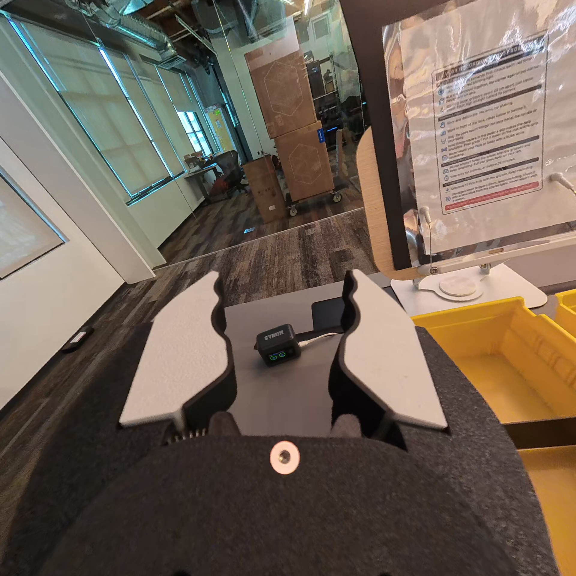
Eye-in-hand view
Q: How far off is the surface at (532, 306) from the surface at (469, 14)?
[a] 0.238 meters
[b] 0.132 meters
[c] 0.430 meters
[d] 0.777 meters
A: [c]
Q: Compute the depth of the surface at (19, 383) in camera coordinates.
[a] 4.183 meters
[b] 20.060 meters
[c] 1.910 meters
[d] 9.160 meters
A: [c]
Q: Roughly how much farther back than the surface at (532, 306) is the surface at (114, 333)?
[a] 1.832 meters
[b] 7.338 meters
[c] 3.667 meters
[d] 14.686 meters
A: [a]
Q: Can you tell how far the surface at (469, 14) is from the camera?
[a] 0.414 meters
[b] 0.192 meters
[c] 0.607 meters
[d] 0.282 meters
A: [d]
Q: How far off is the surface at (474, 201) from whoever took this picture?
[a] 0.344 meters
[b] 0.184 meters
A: [a]
